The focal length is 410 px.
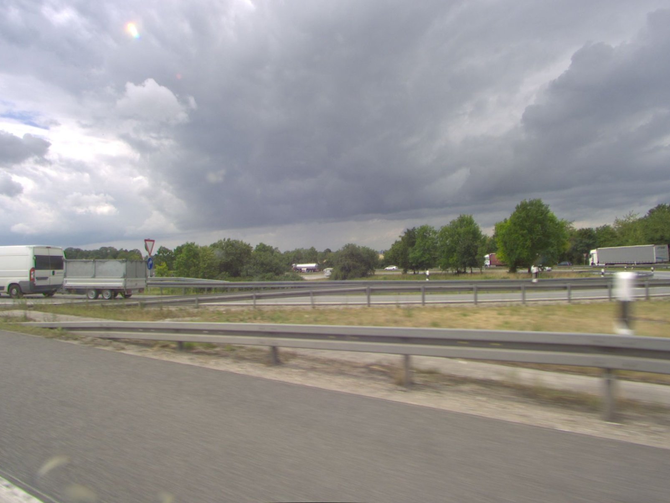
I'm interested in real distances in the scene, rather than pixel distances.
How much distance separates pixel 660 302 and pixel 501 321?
9.37m

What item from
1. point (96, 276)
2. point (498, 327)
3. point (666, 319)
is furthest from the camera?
point (96, 276)

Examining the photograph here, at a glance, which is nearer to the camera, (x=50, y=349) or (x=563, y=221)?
(x=50, y=349)

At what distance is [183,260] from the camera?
7572 cm

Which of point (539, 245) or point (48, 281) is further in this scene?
point (539, 245)

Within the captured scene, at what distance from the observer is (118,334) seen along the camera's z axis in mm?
7467

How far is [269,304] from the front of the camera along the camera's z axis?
15.0 meters

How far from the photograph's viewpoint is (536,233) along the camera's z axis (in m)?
67.9

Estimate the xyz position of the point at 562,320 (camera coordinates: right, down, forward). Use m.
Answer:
(6.03, 1.78, 11.22)

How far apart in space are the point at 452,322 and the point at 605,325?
364cm

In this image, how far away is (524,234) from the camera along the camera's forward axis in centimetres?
6773

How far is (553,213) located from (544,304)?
6911cm

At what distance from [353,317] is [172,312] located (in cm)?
601

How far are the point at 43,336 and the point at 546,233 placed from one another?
71.9 meters

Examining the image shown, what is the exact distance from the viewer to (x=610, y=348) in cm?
769

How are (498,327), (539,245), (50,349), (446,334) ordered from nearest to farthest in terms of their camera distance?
(50,349) → (446,334) → (498,327) → (539,245)

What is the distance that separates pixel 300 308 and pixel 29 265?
13541 millimetres

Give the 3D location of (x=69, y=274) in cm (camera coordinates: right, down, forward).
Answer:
(-1319, 110, 1980)

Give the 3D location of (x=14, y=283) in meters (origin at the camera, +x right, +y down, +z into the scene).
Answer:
(-14.93, 1.44, 18.41)

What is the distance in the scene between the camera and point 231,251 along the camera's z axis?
79.0 meters

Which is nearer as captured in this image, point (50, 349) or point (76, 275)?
point (50, 349)

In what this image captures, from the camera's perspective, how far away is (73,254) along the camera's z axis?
20060 mm

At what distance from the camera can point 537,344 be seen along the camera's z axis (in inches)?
322
